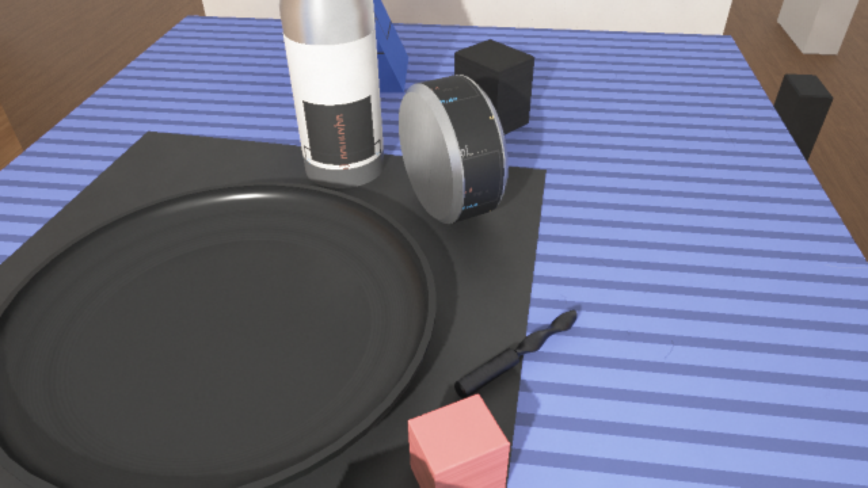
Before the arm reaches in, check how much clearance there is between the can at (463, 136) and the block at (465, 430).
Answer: 130 millimetres
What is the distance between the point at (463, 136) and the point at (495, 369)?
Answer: 125 millimetres
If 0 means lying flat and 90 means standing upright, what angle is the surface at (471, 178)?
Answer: 81 deg
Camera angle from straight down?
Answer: 51 deg
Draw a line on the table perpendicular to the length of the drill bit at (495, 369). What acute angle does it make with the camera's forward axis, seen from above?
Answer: 38 deg
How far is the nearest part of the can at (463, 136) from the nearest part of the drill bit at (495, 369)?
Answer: 80 millimetres
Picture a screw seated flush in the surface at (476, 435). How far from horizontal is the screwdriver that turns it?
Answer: 90 deg
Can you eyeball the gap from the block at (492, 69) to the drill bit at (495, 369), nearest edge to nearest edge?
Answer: 188 millimetres
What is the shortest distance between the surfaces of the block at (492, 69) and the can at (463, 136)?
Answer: 56 millimetres
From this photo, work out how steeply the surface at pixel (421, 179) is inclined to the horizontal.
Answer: 90 deg
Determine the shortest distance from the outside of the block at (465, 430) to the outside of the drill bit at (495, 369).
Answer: 21 millimetres
